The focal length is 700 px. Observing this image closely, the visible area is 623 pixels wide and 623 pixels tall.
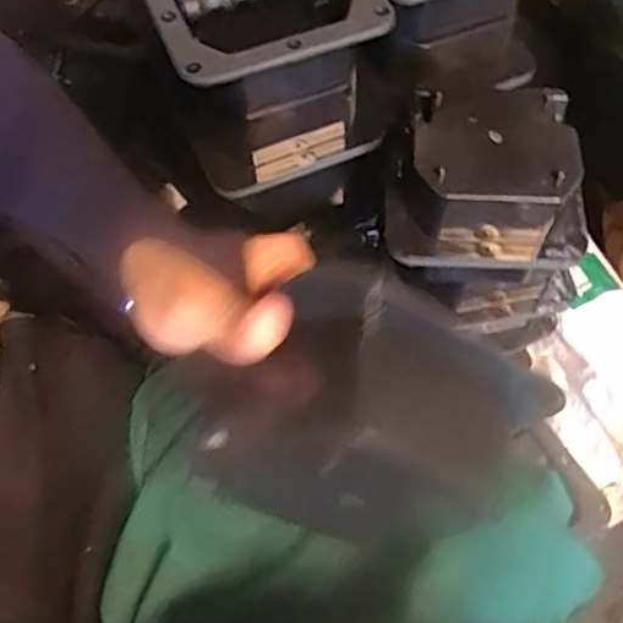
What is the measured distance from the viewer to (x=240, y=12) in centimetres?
54.9

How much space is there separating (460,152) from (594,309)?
1.442 feet

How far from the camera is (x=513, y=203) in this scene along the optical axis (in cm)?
46.7

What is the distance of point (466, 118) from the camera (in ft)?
1.634

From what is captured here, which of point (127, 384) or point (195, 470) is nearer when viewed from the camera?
point (195, 470)

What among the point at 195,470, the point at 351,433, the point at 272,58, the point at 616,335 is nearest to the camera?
the point at 351,433

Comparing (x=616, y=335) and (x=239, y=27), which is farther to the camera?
(x=616, y=335)

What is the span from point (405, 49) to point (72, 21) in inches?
21.10

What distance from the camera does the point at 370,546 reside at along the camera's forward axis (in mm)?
344

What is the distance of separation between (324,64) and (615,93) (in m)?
0.824

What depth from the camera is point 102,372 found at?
1.653 ft

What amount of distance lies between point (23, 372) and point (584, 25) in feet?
3.682

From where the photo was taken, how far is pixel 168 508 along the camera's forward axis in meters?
0.393

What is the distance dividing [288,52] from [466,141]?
5.56 inches

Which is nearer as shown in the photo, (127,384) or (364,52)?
(127,384)

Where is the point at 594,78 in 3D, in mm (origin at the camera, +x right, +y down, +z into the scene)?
(494, -406, 1178)

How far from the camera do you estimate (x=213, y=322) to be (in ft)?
0.942

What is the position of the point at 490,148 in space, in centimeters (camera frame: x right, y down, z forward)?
(12.7, -11.6, 48.7)

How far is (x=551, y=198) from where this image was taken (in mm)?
461

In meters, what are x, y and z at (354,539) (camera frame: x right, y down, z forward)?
(0.021, 0.111, 0.347)

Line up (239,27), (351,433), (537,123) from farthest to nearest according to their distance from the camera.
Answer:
(239,27)
(537,123)
(351,433)

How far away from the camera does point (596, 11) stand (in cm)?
119.5

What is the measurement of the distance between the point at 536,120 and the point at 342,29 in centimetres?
15.8
